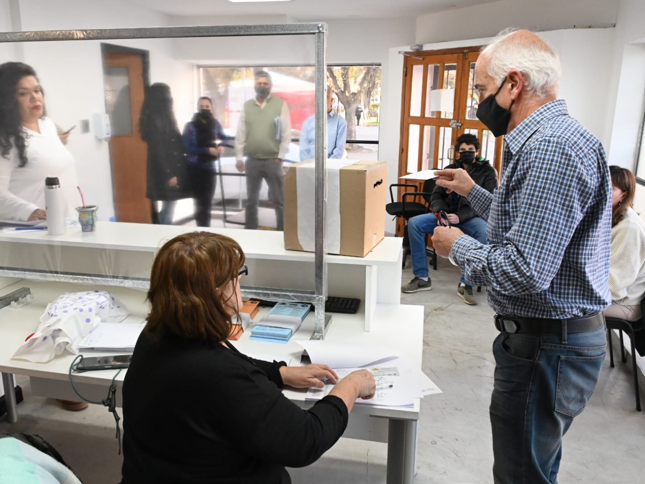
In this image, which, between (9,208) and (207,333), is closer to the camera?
(207,333)

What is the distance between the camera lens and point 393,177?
20.2ft

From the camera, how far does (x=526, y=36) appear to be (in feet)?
4.26

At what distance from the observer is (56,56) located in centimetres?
189

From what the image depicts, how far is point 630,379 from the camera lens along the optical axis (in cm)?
297

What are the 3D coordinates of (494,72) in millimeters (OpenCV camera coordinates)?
(435, -429, 1339)

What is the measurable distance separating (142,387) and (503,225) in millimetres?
912

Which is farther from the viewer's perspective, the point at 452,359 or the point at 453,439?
the point at 452,359

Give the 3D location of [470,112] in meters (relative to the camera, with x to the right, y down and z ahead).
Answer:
(1.46, -1.27, 5.22)

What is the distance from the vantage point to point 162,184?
193cm

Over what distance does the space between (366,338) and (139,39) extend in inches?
51.1

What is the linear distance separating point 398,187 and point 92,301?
4.49 meters

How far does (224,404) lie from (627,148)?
411 cm

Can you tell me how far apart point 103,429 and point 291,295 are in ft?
4.34

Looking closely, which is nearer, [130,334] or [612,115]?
[130,334]

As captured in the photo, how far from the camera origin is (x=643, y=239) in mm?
2570

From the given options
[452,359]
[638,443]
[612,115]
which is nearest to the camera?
[638,443]

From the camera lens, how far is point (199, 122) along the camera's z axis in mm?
1848

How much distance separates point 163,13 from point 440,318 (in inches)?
196

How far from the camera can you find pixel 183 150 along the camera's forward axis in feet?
6.18

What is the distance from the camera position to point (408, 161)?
6.01 metres

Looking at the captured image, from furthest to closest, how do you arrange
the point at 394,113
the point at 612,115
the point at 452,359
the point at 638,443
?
1. the point at 394,113
2. the point at 612,115
3. the point at 452,359
4. the point at 638,443

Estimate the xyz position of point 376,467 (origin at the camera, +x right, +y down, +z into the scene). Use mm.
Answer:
(232, 969, 2269)
